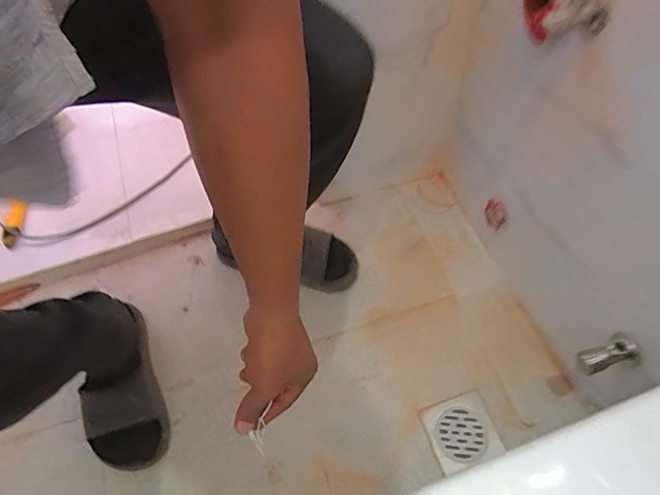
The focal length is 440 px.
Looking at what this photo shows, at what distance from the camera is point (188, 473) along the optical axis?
0.669m

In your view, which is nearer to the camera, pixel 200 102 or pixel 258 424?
pixel 200 102

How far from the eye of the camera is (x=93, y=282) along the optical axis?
819mm

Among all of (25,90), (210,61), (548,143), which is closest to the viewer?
(25,90)

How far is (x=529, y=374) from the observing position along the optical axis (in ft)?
2.266

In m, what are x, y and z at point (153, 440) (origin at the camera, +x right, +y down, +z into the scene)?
(-0.254, 0.279, 0.663)

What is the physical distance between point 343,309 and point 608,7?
1.813ft

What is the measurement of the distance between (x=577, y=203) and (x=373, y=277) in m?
0.361

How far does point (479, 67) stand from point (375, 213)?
1.088 feet

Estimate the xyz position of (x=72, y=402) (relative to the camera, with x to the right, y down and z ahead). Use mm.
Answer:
(-383, 231, 687)

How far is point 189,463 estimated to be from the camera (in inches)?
26.69

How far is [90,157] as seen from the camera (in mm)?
937

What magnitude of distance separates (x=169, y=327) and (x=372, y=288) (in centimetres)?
35.8

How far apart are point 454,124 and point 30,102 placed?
746 mm

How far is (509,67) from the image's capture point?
2.032 feet

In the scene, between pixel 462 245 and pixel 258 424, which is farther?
pixel 462 245

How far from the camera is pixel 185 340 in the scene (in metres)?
0.774

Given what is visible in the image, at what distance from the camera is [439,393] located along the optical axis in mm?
694

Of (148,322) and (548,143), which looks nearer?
(548,143)

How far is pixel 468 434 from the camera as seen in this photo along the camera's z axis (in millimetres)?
656

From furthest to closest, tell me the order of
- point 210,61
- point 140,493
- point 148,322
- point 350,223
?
point 350,223
point 148,322
point 140,493
point 210,61

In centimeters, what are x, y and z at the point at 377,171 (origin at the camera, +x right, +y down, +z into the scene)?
(10.2, -16.3, 94.1)

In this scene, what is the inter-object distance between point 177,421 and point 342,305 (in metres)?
0.318
